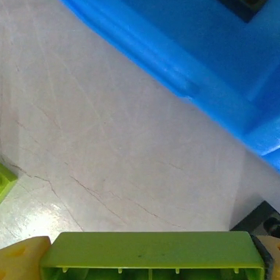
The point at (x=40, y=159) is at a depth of 8 in.
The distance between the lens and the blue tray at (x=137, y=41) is 5 in.
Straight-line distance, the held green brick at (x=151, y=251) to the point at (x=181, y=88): 3 in.
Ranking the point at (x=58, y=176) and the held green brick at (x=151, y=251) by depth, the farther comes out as the point at (x=58, y=176).
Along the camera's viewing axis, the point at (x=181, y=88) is 5 in out.
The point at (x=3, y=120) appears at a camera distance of 8 in.
